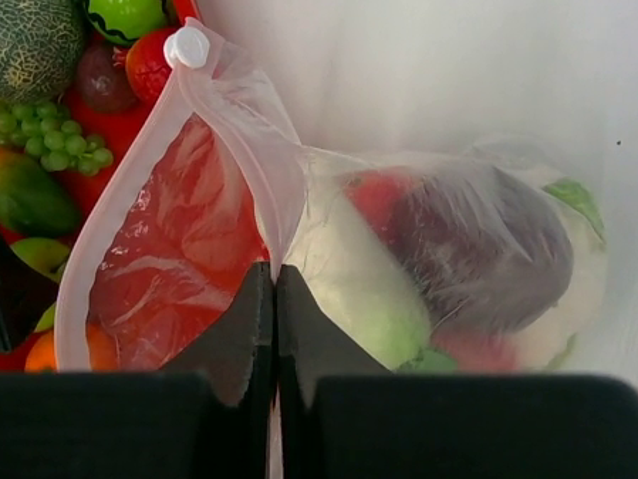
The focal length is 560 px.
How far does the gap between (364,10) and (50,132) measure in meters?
0.297

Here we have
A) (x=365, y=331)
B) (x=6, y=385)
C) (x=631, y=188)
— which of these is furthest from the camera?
(x=631, y=188)

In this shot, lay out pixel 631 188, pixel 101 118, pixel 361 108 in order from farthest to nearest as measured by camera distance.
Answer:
pixel 101 118 → pixel 361 108 → pixel 631 188

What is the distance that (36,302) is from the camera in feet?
1.281

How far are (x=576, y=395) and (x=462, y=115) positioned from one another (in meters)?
0.412

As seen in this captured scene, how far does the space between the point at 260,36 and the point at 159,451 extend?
1.594 ft

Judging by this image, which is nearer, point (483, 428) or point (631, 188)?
point (483, 428)

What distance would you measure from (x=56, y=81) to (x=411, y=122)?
305 mm

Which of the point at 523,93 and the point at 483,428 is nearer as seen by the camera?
the point at 483,428

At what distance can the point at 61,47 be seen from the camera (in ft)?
1.458

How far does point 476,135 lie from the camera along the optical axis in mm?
419

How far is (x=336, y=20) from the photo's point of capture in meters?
0.458

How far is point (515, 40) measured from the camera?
1.366 feet

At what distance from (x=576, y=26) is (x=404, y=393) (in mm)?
444

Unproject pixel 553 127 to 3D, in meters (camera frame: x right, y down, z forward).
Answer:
(0.168, -0.081, 0.405)

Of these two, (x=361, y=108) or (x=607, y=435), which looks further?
(x=361, y=108)

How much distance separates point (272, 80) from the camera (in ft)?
1.544

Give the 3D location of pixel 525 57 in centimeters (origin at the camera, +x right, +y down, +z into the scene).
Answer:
(15.2, -13.5, 41.4)

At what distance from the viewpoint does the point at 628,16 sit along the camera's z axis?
0.396 metres

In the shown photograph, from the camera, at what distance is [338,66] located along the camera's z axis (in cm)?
45.4

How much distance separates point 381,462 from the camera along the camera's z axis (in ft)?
0.105

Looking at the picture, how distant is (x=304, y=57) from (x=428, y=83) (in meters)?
0.107

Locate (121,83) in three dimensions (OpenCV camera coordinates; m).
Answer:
(-0.171, -0.135, 0.464)
